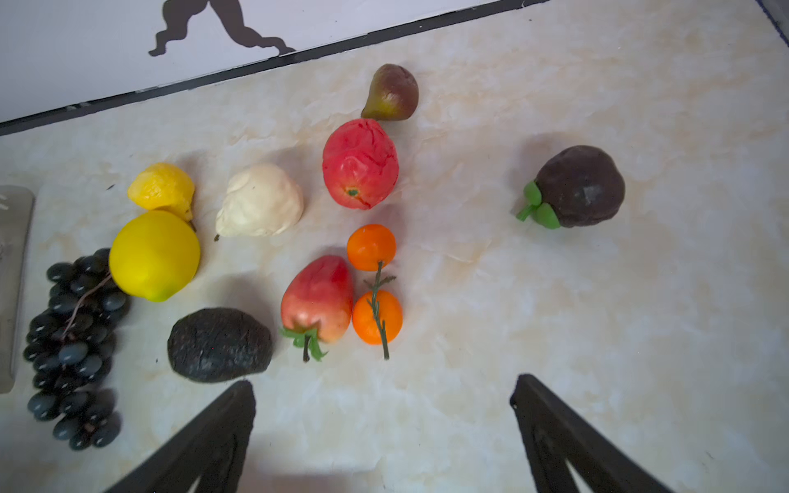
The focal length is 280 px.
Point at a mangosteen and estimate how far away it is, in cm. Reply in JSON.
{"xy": [578, 185], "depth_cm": 20.1}
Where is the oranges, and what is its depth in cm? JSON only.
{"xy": [371, 247], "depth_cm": 23.1}
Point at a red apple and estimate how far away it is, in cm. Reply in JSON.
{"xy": [361, 164], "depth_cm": 22.6}
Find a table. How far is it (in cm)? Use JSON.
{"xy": [555, 299], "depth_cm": 23.1}
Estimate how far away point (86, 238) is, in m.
0.339
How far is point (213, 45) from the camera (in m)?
0.378
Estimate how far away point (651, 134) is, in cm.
25.5
